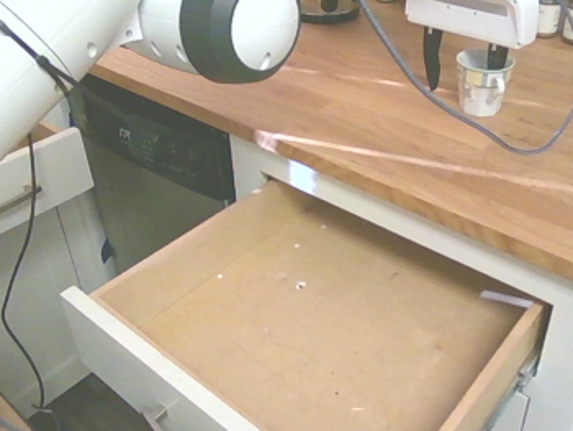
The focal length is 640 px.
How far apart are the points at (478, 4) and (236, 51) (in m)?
0.50
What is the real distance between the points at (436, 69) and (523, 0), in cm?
18.4
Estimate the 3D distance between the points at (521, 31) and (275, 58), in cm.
45.0
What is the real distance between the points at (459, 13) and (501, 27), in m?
0.07
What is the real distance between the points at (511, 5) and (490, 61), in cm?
8.7
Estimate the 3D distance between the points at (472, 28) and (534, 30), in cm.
8.3
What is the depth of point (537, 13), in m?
0.83
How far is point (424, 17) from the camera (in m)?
0.93
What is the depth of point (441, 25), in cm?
91.2
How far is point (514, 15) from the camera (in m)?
0.82
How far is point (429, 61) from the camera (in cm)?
95.7
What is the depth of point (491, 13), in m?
0.85
